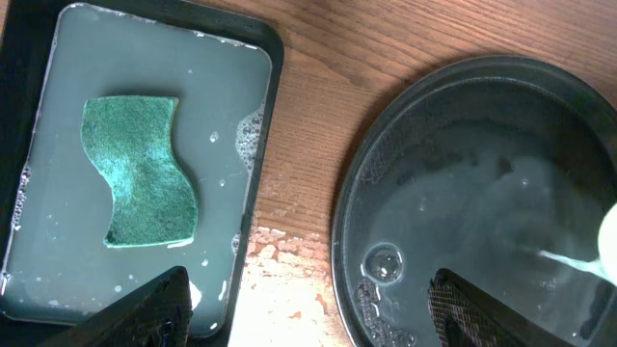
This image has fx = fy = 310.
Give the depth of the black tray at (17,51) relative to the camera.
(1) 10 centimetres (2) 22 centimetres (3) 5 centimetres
(2)
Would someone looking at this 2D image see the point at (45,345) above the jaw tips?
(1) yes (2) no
(2)
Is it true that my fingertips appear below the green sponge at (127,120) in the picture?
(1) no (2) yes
(2)
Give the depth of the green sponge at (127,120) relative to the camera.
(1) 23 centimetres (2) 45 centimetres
(1)
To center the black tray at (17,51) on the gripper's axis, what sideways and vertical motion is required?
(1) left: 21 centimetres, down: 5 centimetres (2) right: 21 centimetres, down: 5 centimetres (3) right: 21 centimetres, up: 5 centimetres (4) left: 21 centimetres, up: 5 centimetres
(4)
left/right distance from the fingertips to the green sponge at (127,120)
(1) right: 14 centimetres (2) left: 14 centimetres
(2)
